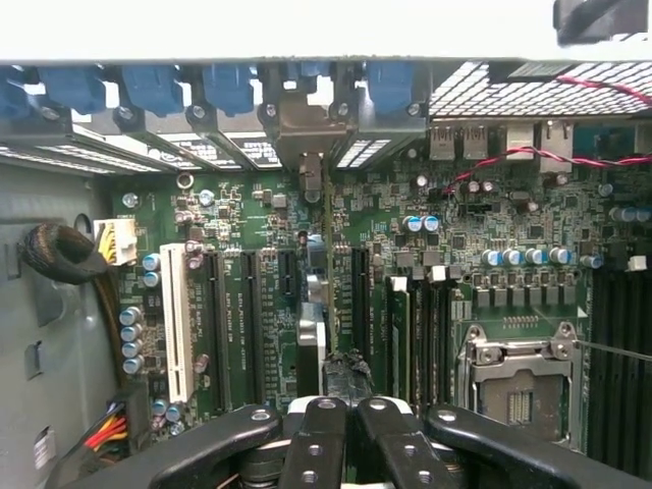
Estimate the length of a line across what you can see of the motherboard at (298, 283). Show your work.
Physical span ≈ 27.3 cm
Endpoints: (121, 279), (591, 292)
Apparent span = sqrt((591 - 121)^2 + (292 - 279)^2) = 470 px
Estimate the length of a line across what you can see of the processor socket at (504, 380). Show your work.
Physical span ≈ 7.6 cm
Endpoints: (456, 379), (578, 384)
Apparent span = sqrt((578 - 456)^2 + (384 - 379)^2) = 122 px
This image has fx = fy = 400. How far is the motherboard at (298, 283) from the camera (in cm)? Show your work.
Distance from the camera = focal length * physical span / apparent span = 400 * 27.3 / 470 = 23.2 cm
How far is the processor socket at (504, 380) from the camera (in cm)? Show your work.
Distance from the camera = focal length * physical span / apparent span = 400 * 7.6 / 122 = 24.9 cm
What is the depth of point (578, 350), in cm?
23.8
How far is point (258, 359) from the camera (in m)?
0.230
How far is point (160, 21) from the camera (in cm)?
7.0
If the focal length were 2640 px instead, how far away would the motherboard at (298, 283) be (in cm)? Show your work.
Distance from the camera = focal length * physical span / apparent span = 2640 * 27.3 / 470 = 153.3 cm
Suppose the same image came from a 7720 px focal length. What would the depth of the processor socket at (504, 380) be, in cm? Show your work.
Distance from the camera = focal length * physical span / apparent span = 7720 * 7.6 / 122 = 480.9 cm
